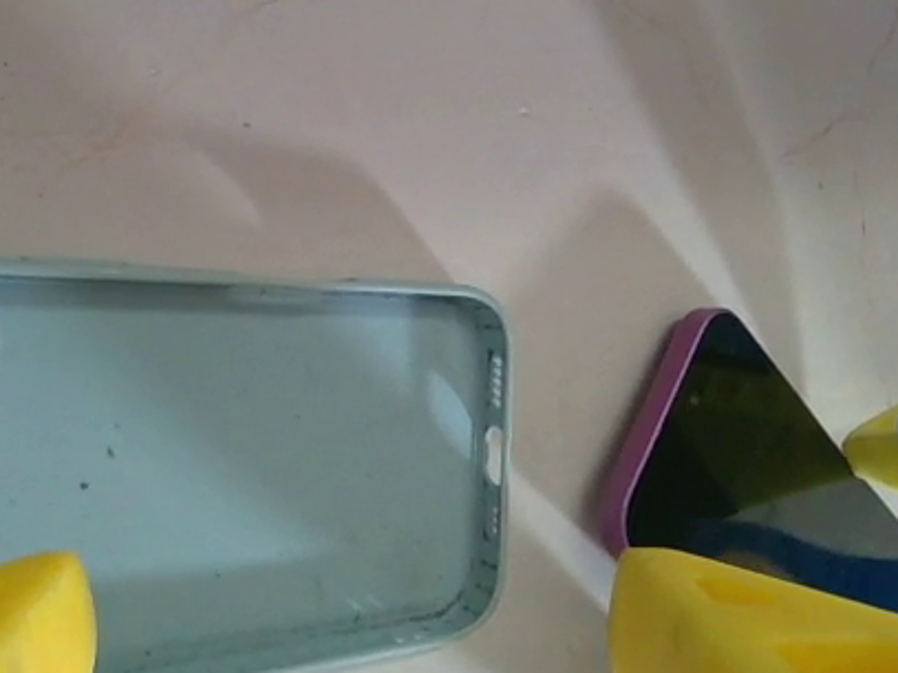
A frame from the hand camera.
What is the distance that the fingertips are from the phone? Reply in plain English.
Right now, the phone is 16.5 cm from the gripper tips.

